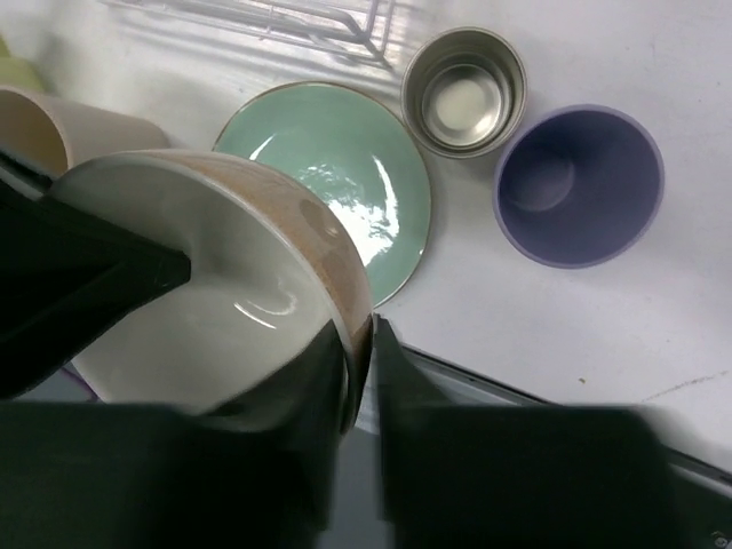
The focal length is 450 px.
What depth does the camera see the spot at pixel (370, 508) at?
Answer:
about 474 mm
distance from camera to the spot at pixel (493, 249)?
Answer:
about 382 mm
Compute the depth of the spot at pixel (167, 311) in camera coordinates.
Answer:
about 184 mm
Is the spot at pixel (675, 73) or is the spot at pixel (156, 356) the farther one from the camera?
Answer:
the spot at pixel (675, 73)
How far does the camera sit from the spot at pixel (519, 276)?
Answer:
about 385 mm
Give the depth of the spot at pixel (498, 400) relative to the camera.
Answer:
about 415 mm
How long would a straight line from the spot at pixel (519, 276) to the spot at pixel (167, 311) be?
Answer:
about 290 mm
